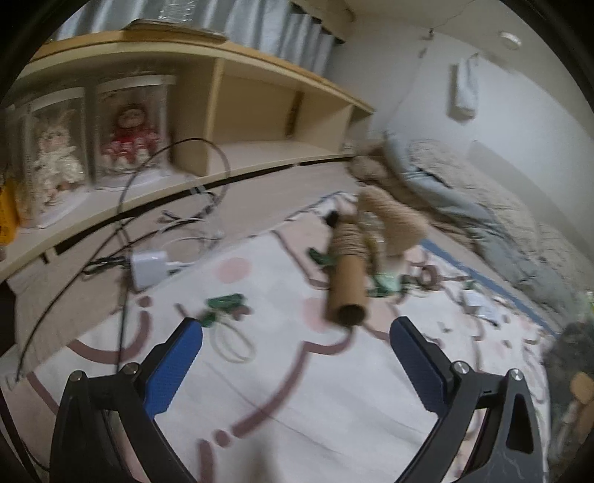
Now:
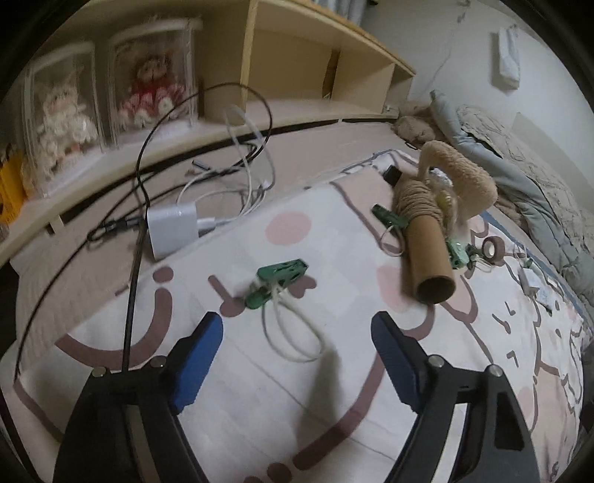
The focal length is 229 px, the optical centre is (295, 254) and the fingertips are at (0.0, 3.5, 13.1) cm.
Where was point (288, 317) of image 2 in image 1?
[229, 333]
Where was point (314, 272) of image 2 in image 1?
[251, 303]
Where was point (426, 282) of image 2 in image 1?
[342, 310]
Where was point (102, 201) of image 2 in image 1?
[90, 239]
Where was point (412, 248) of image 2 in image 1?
[334, 282]
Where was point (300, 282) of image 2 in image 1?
[240, 309]
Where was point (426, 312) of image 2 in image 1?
[345, 332]
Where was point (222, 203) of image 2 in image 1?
[186, 248]
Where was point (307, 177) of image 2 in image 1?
[256, 224]
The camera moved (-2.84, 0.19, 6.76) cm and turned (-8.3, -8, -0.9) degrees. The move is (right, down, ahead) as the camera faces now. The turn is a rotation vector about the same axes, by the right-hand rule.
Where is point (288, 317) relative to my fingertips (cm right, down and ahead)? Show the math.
In image 1: (229, 333)
Lens distortion: too large to triangulate
Depth: about 14.3 cm
Right of the camera: about -0.4 cm
Down from the camera: about 4.1 cm
Offset = (right, down, depth) - fingertips = (-0.4, 4.1, 14.3) - (0.0, 3.5, 13.1) = (-0.4, 0.6, 1.2) cm
Is that point where the fingertips would close? maybe
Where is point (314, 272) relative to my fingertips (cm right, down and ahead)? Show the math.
In image 1: (251, 303)
Lens distortion: too large to triangulate
Depth: about 17.4 cm
Right of the camera = (x - centre x) * depth / focal length = (314 - 295) * 17.4 / 229 = 1.4 cm
Down from the camera = (y - centre y) * depth / focal length = (272 - 254) * 17.4 / 229 = 1.4 cm
Offset = (right, down, depth) - fingertips = (1.4, 1.4, 17.4) - (0.0, 3.5, 13.1) = (1.4, -2.1, 4.3) cm
Is that point where the fingertips would close? no
